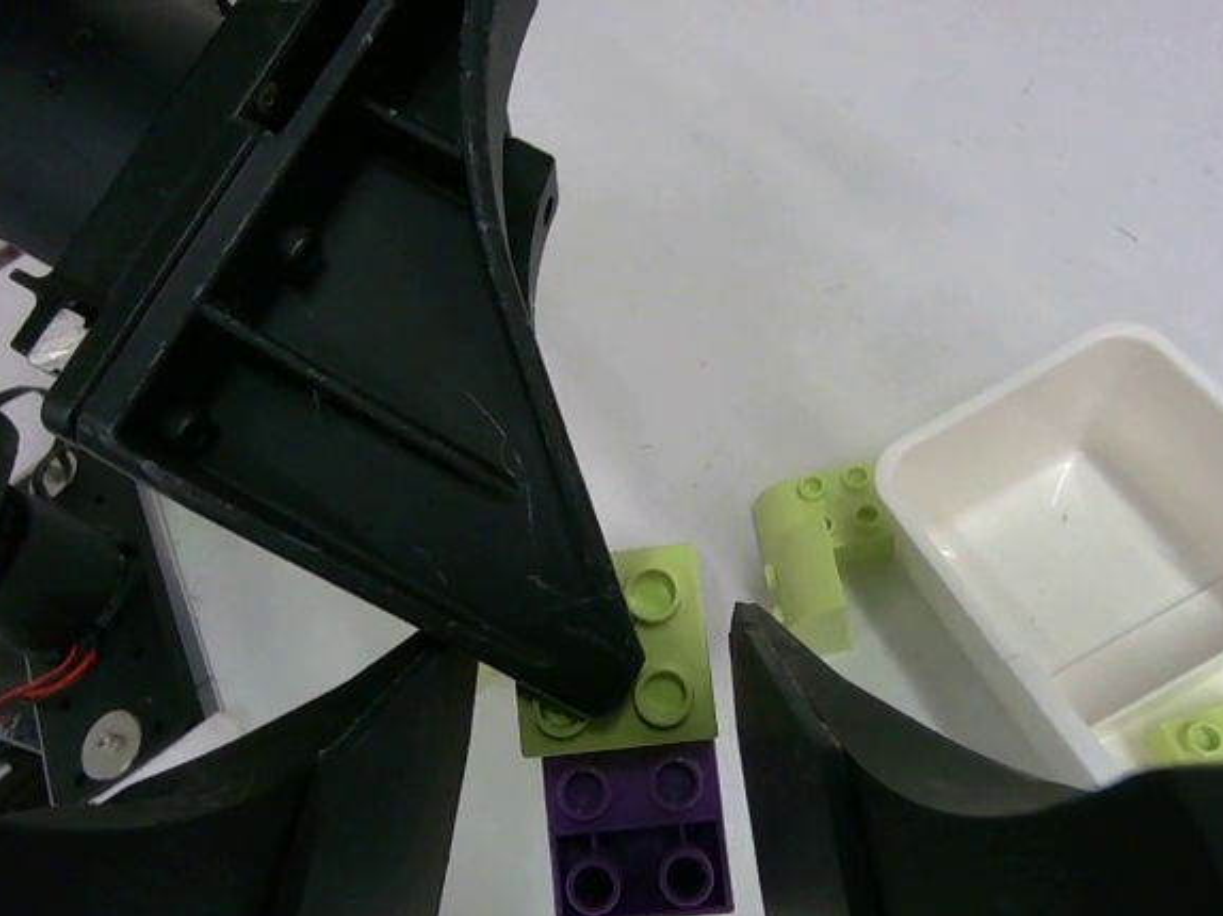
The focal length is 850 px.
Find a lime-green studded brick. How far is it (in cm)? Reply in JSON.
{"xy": [667, 708], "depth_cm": 13.3}
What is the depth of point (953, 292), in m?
0.350
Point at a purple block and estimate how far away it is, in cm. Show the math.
Position in the image: (636, 814)
Endpoints: (552, 843), (721, 826)
Size in pixels = √((721 - 552)² + (843 - 826)²) = 170 px
Actual size ≈ 2.8 cm
Depth = focal length × actual size / size in pixels = 850 × 2.8 / 170 = 14.0 cm
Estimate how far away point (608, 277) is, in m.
0.407
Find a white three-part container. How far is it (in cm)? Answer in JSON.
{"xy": [1104, 522], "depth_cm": 29.0}
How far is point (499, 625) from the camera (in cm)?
12.4
